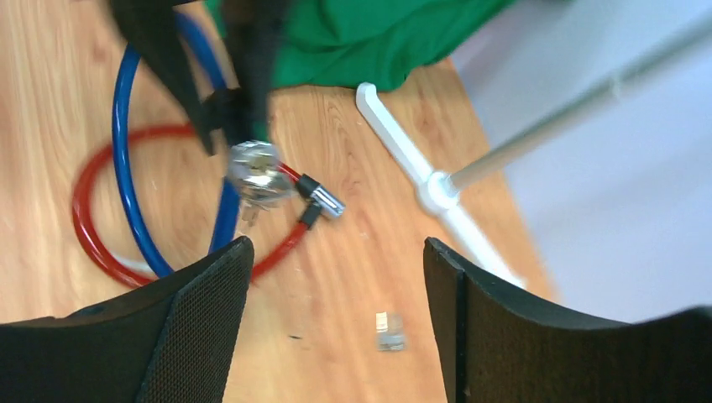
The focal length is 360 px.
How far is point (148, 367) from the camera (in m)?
0.072
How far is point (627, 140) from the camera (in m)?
0.507
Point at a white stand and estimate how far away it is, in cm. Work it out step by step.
Position in the image: (438, 196)
Opposite edges: (419, 202), (449, 180)
Apparent size = sqrt((449 - 419)**2 + (202 - 180)**2) = 37 px
Actual size ~ 5.1 cm
Distance from the camera = focal length * actual size / apparent size = 360 * 5.1 / 37 = 49.6 cm
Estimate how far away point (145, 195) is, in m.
0.328
